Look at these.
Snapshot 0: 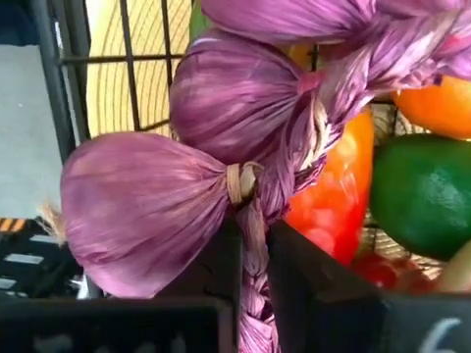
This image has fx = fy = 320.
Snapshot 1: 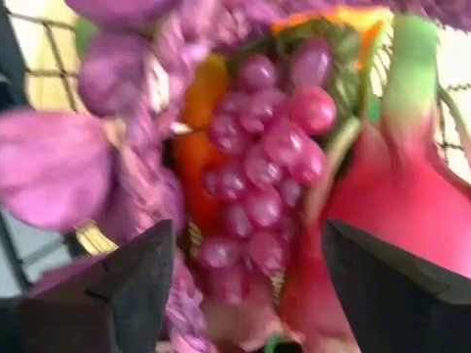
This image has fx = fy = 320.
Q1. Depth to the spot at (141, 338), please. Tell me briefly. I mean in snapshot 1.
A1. Depth: 7.2 centimetres.

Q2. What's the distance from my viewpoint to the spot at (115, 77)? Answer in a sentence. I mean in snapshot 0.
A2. It's roughly 21.6 centimetres from the lens.

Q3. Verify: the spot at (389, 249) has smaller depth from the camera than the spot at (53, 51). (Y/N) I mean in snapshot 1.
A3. Y

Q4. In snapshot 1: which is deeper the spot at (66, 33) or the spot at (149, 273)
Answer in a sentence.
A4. The spot at (66, 33), it's more distant.

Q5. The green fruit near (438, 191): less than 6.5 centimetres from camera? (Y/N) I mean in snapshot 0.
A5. N

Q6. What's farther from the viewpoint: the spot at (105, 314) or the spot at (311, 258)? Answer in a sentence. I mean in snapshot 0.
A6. I think the spot at (311, 258).

